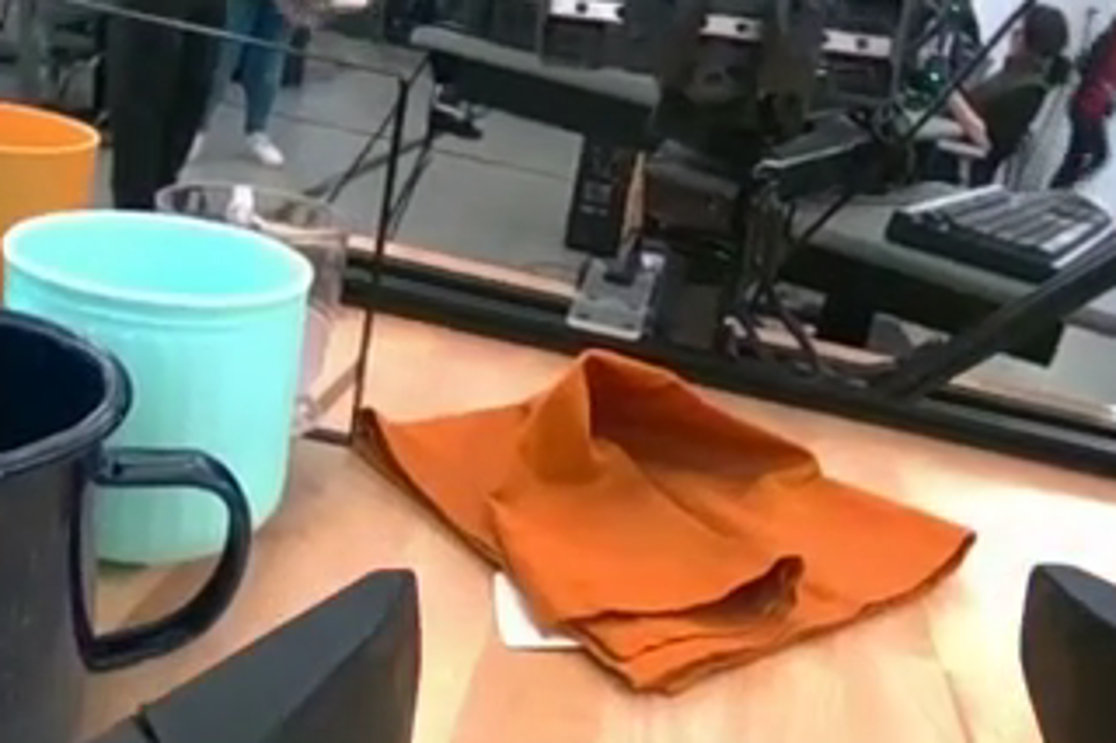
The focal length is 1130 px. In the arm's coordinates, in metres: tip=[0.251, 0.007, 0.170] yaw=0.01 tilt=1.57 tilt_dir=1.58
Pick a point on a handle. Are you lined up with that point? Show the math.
Handle: pixel (134, 469)
Where the gripper would land, going straight down: below the picture
Offset right in the picture ≈ -0.112 m
Offset up in the picture ≈ 0.143 m
Picture right, in the arm's axes = (cos(yaw), sin(yaw)) = (cos(0.01), sin(0.01)) = (1.000, 0.010)
Picture up, in the arm's axes = (-sin(yaw), cos(yaw)) = (-0.010, 1.000)
Move = offset right × picture right + offset up × picture up = -0.112 × (1.000, 0.010) + 0.143 × (-0.010, 1.000) = (-0.113, 0.142) m
Target = tip + move = (0.251, 0.007) + (-0.113, 0.142) = (0.138, 0.149) m
Length of the move = √((-0.113)² + 0.142²) = 0.181 m
Lined up (within 0.02 m)? 0.181 ≥ 0.02, so no
